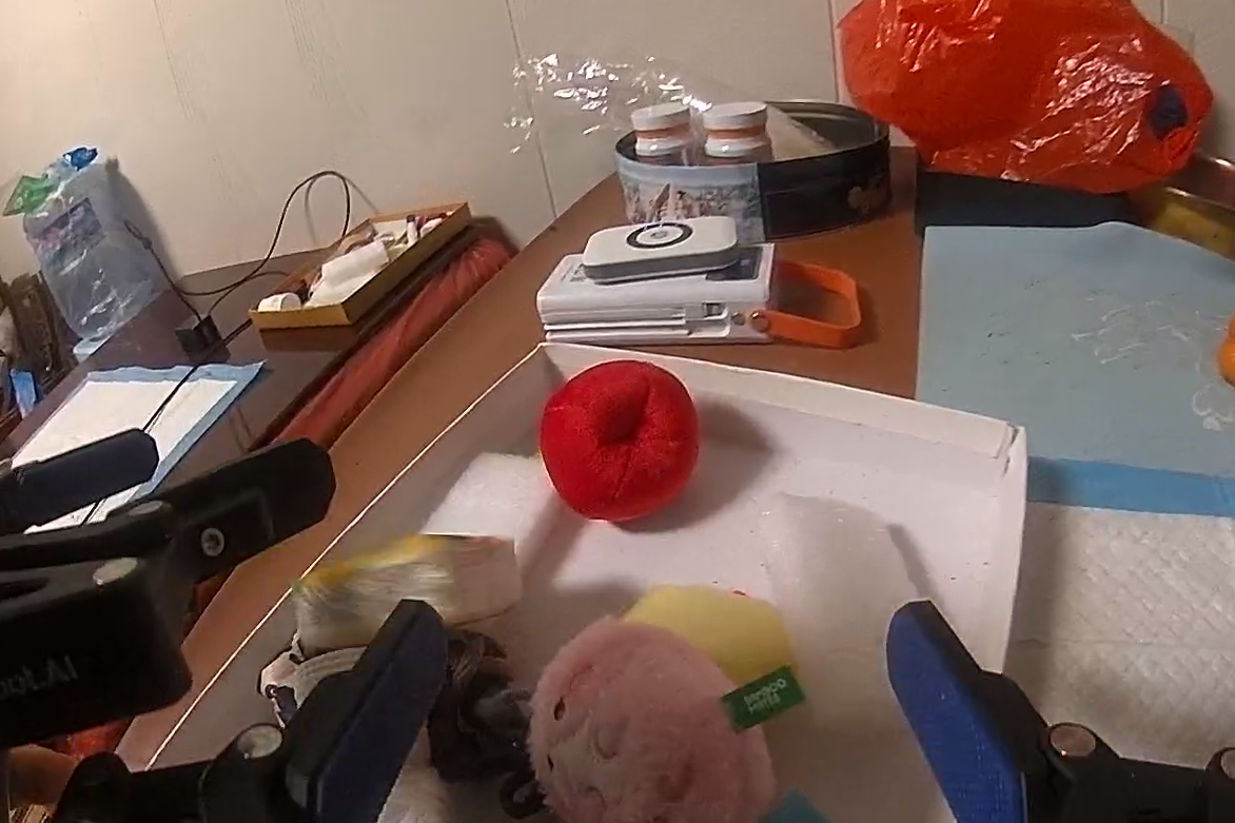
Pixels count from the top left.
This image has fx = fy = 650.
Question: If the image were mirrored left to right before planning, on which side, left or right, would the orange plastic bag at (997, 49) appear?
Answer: left

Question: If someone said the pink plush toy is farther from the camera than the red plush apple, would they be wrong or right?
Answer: wrong

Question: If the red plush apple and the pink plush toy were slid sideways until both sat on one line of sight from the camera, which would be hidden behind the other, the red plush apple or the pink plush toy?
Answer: the red plush apple

